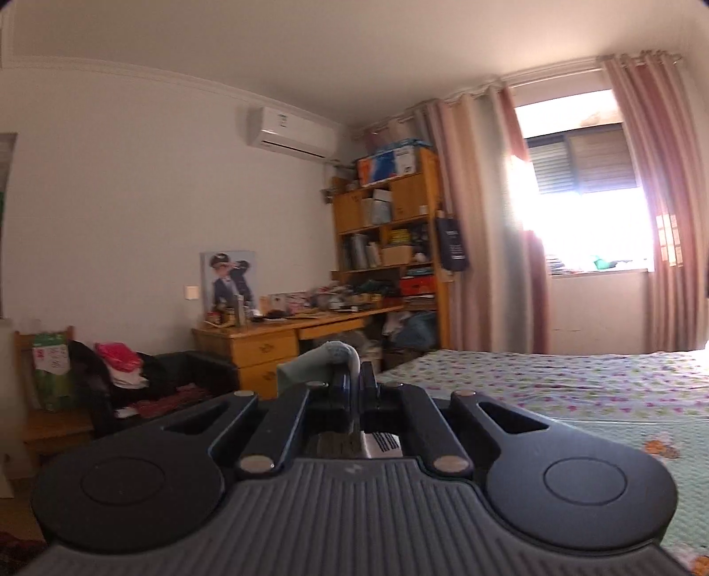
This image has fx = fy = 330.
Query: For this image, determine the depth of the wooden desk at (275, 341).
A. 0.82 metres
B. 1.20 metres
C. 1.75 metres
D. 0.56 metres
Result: C
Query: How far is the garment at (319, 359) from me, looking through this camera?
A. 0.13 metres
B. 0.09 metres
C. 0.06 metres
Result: A
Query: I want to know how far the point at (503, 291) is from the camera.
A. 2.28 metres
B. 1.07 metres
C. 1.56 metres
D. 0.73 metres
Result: A
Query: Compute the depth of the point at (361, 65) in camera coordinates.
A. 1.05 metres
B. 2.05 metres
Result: B
